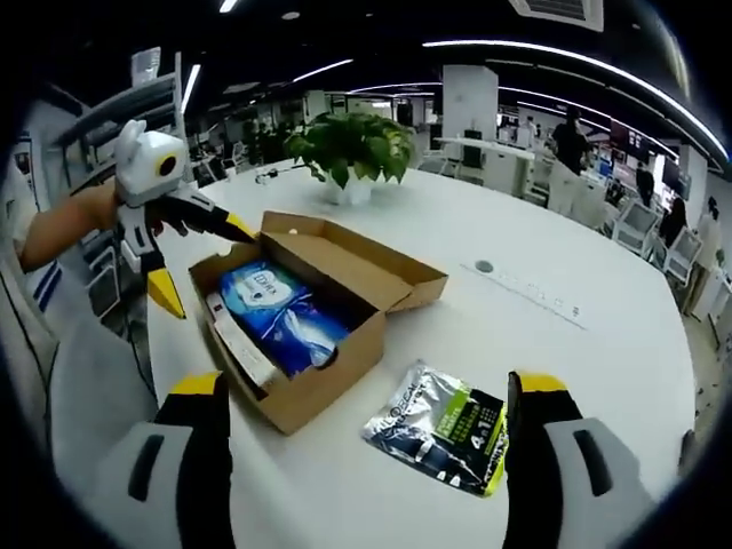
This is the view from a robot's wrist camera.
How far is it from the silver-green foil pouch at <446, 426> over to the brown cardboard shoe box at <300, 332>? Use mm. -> They're about 196 mm apart.
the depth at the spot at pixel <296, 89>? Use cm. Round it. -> About 497 cm.
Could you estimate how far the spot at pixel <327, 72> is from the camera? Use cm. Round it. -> Looks like 465 cm.
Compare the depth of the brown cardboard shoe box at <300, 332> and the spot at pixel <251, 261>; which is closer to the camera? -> The brown cardboard shoe box at <300, 332> is the nearer one.
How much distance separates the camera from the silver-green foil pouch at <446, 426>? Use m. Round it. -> Its depth is about 0.21 m.
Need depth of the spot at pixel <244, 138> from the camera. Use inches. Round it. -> About 197 in from the camera.
